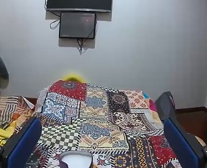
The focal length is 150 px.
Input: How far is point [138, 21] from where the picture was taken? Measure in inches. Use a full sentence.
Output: Measured from the camera, point [138, 21] is 62.2 in away.
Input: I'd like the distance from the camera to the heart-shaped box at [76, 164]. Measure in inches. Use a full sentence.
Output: The heart-shaped box at [76, 164] sits 14.3 in from the camera.
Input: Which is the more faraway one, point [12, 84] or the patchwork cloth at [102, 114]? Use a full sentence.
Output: Between the patchwork cloth at [102, 114] and point [12, 84], the one that lies farther from the camera is point [12, 84].
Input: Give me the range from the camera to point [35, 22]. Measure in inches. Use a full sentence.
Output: Point [35, 22] lies at roughly 57.7 in from the camera.
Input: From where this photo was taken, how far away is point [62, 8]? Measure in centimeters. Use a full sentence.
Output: The camera is separated from point [62, 8] by 138.9 cm.
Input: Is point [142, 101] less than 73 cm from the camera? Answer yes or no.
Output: no
